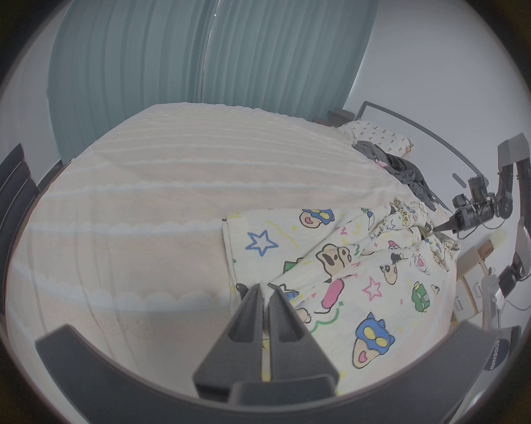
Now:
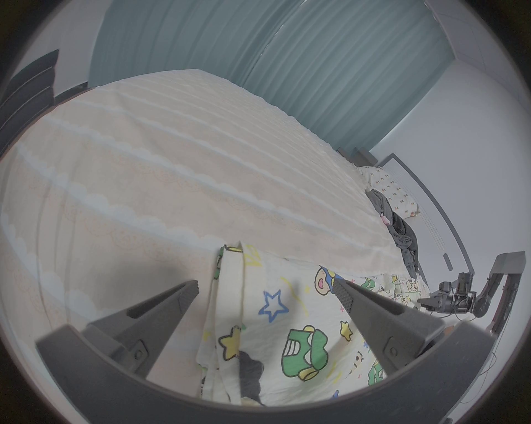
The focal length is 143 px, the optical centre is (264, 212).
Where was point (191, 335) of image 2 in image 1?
[221, 293]
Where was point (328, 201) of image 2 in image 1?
[313, 164]
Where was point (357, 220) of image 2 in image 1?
[349, 171]
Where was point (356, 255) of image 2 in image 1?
[356, 199]
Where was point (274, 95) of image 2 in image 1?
[233, 97]
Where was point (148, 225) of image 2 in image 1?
[166, 228]
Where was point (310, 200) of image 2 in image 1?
[294, 169]
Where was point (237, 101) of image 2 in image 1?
[201, 116]
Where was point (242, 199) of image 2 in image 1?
[232, 187]
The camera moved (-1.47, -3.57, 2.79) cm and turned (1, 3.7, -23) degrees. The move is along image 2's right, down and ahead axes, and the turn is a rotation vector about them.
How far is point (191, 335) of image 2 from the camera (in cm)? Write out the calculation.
In image 1: (221, 293)
Lens distortion: too large to triangulate
Estimated depth: about 7.2 cm
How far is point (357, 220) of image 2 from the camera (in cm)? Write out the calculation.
In image 1: (349, 171)
Lens distortion: too large to triangulate
Estimated depth: about 37.6 cm
